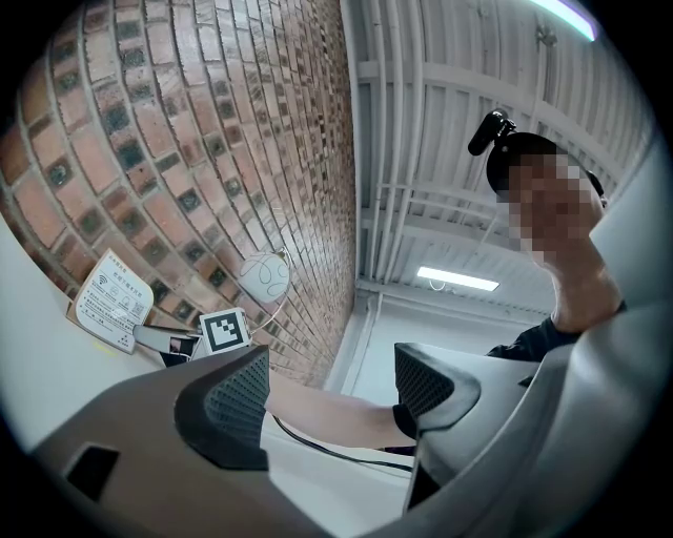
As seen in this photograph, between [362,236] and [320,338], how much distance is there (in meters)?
1.69

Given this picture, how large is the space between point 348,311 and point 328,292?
158.8 cm

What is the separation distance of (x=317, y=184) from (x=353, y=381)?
2.76 m

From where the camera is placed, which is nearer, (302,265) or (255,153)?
(255,153)

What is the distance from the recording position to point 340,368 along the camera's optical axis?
8.454ft

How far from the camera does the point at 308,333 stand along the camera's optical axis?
43.90 inches

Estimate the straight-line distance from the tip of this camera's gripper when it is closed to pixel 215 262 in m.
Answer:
0.40

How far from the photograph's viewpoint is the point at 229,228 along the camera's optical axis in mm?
375

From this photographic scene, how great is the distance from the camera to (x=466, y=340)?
248.3 centimetres

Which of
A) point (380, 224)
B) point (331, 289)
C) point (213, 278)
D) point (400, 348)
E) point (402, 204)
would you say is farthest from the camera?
point (380, 224)

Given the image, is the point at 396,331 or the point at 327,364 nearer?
the point at 327,364

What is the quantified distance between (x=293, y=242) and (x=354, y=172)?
42.35 inches

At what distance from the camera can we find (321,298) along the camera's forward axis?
121.1 cm

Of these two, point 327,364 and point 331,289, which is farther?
point 327,364

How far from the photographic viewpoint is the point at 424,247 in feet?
7.80

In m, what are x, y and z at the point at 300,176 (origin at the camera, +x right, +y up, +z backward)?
(-0.139, 0.383, -0.610)

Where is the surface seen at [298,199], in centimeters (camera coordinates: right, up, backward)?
(-14.9, 28.8, -63.8)

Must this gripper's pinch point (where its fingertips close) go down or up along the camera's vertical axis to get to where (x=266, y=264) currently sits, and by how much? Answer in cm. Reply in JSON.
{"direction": "up", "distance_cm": 5.9}

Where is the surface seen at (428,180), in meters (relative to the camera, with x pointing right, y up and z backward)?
(1.154, 1.049, -1.615)

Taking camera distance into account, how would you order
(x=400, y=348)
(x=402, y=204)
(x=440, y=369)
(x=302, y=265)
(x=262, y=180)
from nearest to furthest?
(x=440, y=369) < (x=400, y=348) < (x=262, y=180) < (x=302, y=265) < (x=402, y=204)

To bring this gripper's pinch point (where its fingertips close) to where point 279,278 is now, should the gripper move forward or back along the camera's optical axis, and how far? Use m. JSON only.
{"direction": "forward", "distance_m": 0.261}

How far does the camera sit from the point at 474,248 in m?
1.75

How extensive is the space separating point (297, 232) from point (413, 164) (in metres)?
1.31

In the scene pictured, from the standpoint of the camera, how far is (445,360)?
0.07 metres

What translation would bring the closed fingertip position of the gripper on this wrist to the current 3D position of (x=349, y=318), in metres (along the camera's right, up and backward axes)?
(0.334, -1.044, -3.098)

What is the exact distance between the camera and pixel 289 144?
493 millimetres

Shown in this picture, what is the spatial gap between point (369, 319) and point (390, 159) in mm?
2631
